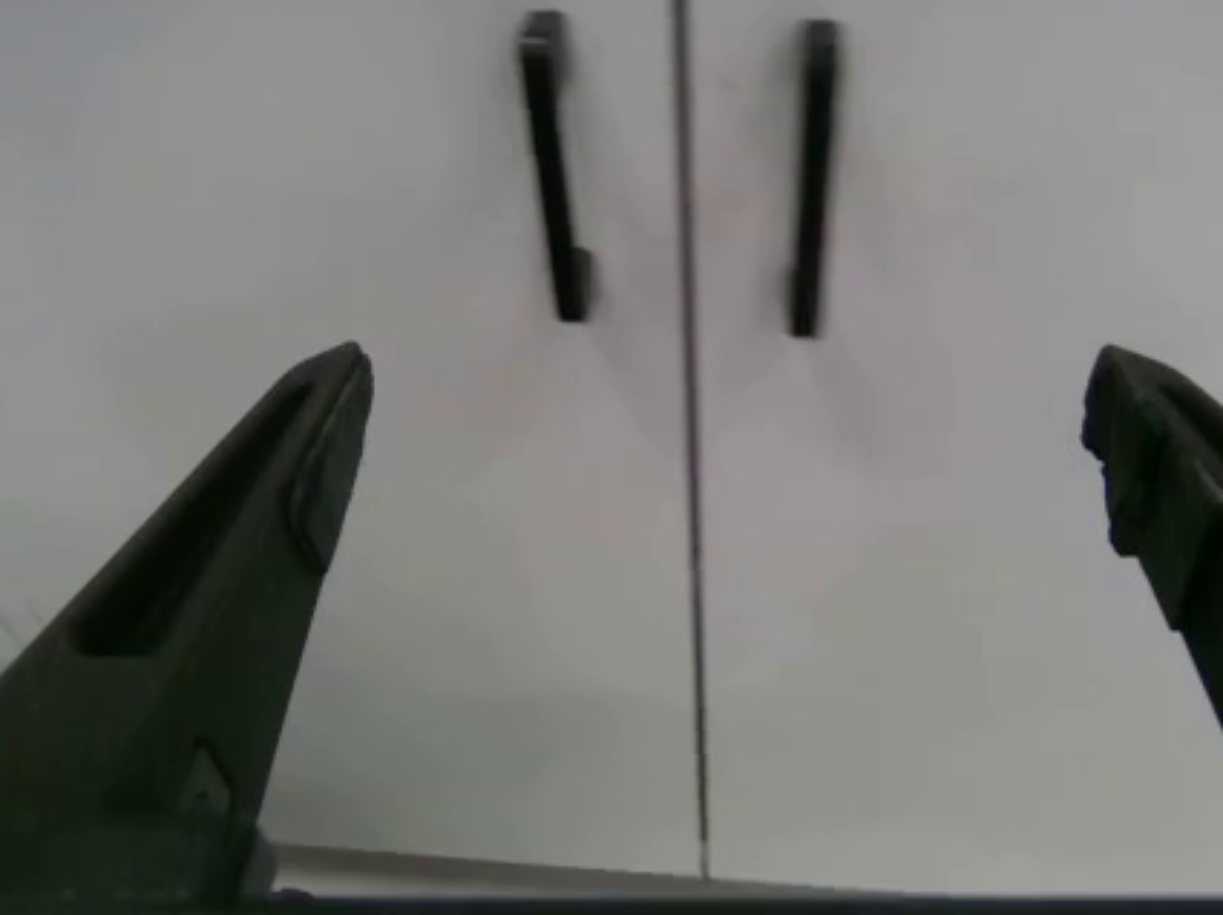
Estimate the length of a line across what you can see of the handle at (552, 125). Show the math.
True size ≈ 10.2 cm
Edges: (539, 12), (575, 320)
Size in the image = √((575 - 539)² + (320 - 12)²) = 310 px
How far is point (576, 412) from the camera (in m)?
0.392
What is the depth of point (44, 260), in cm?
36.5
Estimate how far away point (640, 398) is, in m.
0.384
